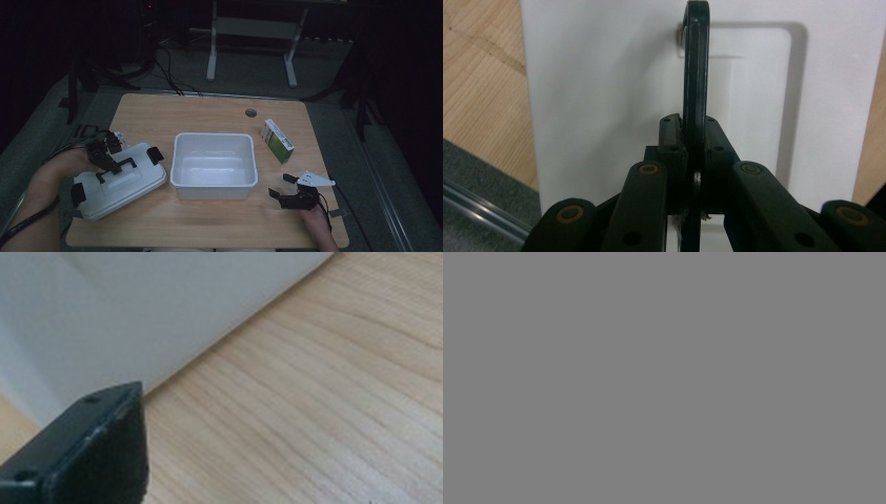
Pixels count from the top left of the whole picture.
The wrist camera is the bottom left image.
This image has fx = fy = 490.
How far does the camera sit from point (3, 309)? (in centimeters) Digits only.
13.2

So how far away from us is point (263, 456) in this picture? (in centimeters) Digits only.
15.5

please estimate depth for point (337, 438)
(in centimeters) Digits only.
15.3

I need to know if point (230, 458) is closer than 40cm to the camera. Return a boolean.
True

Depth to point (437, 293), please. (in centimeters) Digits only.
19.3

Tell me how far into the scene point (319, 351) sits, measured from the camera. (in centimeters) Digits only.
18.4

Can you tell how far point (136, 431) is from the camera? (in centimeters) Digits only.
9.0

